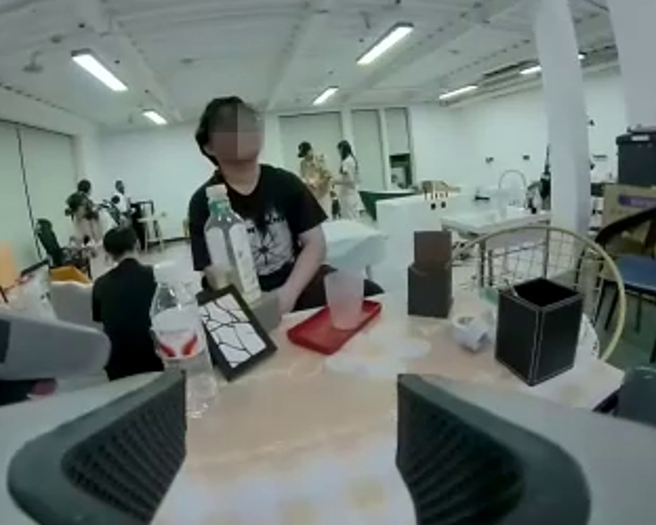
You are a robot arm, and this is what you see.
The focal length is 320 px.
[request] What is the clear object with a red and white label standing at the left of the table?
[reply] It is a clear plastic bottle.
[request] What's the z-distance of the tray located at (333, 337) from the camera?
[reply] Approx. 2.0 ft
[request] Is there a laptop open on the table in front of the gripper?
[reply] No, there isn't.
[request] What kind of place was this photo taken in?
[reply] A large indoor room with white walls
